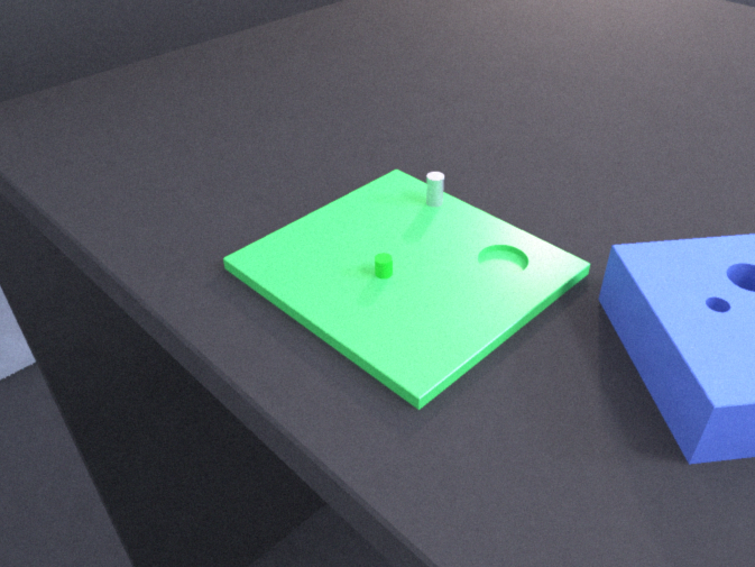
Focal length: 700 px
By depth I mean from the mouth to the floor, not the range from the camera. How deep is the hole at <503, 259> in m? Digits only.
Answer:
0.005
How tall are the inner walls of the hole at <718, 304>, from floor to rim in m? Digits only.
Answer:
0.007
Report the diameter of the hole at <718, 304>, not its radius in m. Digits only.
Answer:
0.012
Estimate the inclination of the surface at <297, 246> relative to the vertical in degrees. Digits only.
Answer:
90
